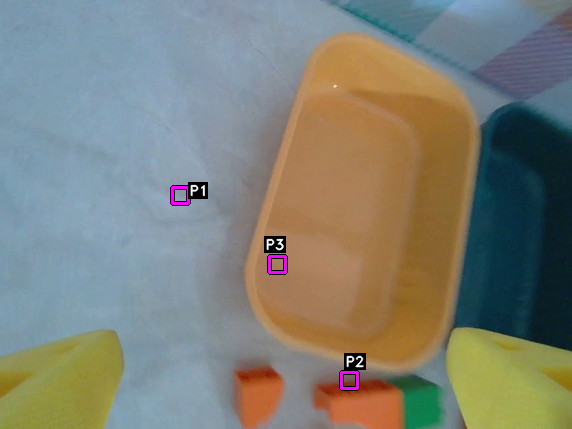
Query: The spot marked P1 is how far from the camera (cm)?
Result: 28.0cm
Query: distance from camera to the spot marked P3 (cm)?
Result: 29.5cm
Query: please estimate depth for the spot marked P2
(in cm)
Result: 30.3cm
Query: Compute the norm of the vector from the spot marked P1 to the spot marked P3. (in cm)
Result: 9.8cm
